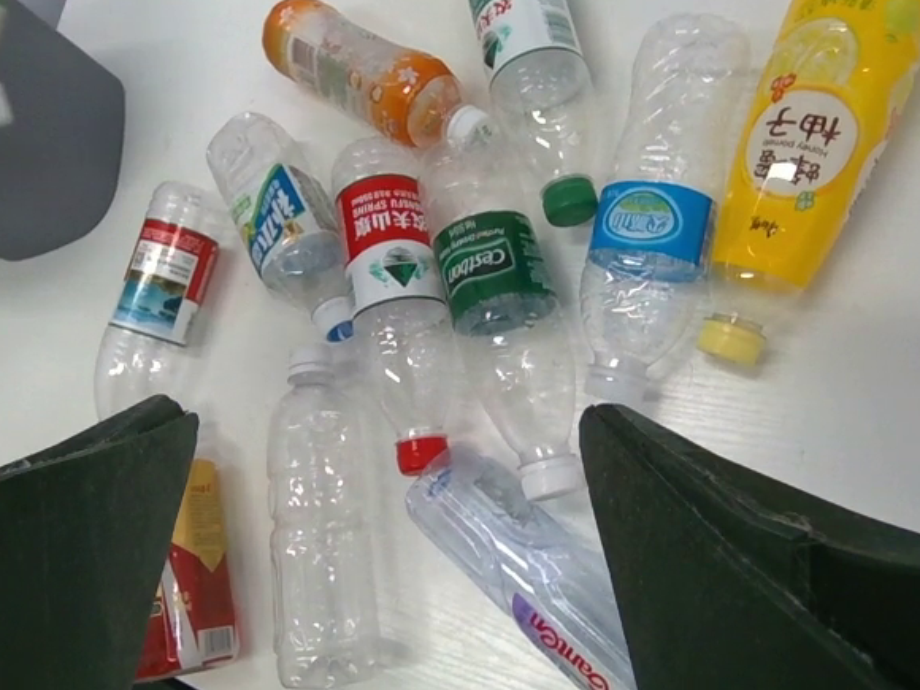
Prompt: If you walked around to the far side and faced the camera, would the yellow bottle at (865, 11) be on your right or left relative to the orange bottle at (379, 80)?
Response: Left

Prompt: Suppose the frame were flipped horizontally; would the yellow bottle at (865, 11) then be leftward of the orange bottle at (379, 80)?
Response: Yes

